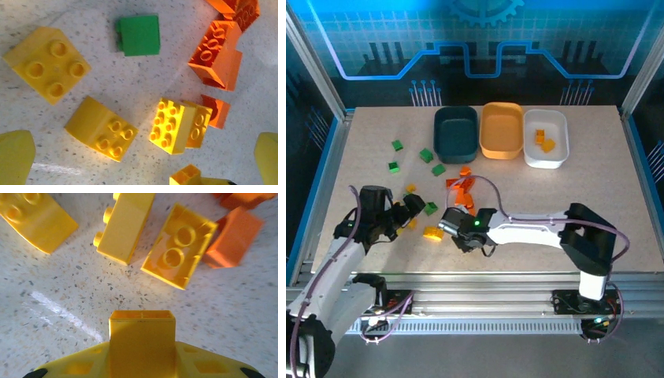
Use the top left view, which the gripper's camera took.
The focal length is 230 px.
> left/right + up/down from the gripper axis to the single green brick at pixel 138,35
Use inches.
left: 0.2 inches, up: 0.4 inches
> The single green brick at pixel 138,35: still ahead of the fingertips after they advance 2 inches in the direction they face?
yes
